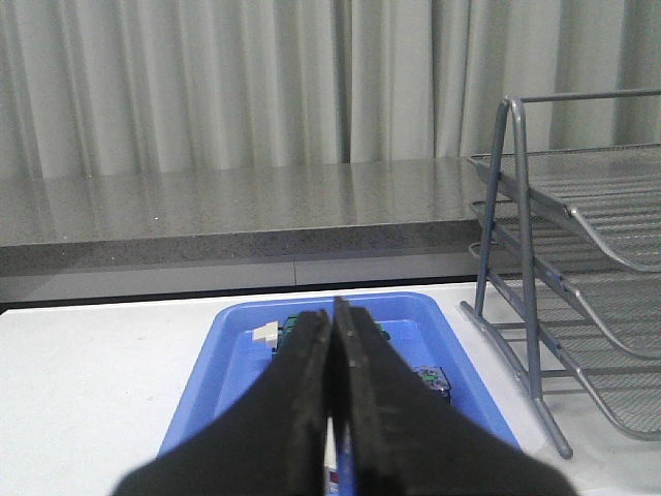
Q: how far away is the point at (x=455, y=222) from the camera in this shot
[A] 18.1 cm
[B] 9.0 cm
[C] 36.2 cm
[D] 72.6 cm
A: [D]
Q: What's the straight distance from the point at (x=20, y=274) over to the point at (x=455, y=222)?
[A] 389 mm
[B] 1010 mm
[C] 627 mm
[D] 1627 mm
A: [C]
